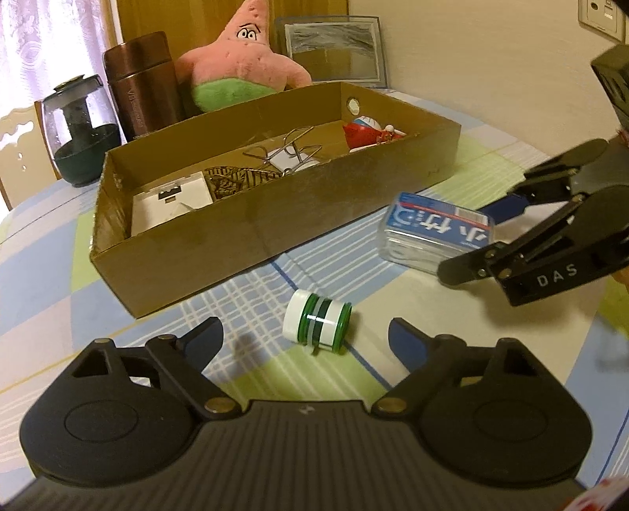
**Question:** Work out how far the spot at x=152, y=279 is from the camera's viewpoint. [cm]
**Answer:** Roughly 17.3 cm from the viewpoint.

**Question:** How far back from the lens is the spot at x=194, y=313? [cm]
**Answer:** I'd say 19.1 cm.

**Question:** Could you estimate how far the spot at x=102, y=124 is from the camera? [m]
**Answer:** Depth: 0.355 m.

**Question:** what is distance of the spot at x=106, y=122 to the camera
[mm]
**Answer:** 359 mm from the camera.

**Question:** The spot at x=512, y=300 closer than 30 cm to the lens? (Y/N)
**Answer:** Y

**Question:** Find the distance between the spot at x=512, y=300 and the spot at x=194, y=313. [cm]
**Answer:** ~19.5 cm

